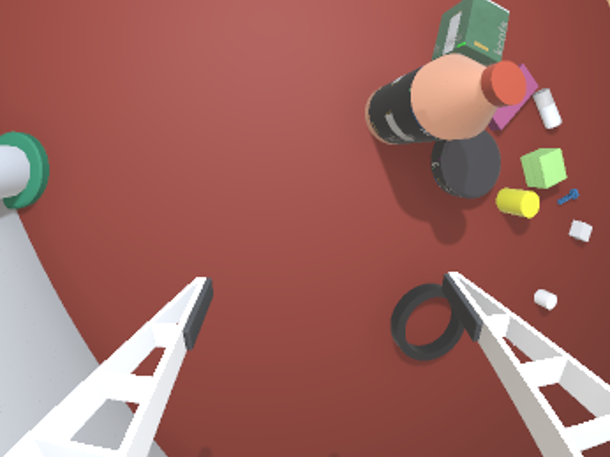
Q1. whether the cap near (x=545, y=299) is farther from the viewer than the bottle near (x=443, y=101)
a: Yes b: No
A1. a

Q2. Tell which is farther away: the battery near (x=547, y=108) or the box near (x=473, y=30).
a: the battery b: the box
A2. a

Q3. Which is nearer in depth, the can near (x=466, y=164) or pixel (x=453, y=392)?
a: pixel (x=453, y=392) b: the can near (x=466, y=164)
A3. b

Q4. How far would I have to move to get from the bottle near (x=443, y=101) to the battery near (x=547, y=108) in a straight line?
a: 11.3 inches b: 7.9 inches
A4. a

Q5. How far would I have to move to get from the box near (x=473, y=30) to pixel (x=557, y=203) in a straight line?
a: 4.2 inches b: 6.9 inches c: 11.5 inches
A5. c

